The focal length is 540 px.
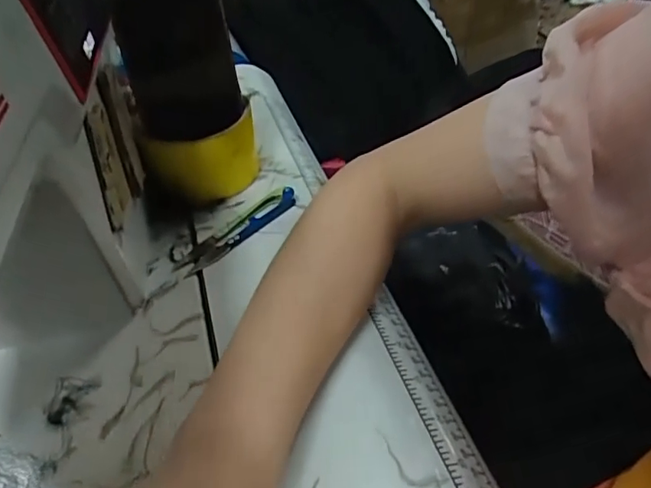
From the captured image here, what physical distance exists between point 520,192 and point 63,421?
26.7 cm

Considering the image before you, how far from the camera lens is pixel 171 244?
0.387 meters

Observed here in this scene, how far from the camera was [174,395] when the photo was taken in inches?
11.45

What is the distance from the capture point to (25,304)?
0.302 meters

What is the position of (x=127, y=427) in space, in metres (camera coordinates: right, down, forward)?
(-0.102, 0.095, 0.279)

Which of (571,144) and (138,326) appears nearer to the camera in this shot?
(571,144)

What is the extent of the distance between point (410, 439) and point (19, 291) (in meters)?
0.221

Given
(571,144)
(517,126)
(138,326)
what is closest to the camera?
(571,144)

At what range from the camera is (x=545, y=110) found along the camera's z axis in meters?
0.243

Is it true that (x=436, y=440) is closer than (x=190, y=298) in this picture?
Yes

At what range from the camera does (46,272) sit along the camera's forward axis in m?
0.291

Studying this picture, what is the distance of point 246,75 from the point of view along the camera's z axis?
23.91 inches

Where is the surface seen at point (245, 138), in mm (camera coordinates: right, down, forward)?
(-61, -80, 409)

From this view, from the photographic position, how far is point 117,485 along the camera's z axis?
0.256 m

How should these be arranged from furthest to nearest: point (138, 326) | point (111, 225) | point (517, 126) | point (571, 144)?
point (138, 326), point (111, 225), point (517, 126), point (571, 144)

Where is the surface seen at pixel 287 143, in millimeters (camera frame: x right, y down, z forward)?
(-35, -92, 493)

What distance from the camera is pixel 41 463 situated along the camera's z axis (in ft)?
0.872

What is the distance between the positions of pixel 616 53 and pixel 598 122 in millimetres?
34

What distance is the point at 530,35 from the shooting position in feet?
6.392

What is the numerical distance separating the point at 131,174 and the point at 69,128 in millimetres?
107

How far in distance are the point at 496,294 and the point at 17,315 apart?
48.3cm

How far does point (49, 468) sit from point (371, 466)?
15.6 centimetres

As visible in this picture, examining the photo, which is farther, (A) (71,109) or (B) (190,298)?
(B) (190,298)
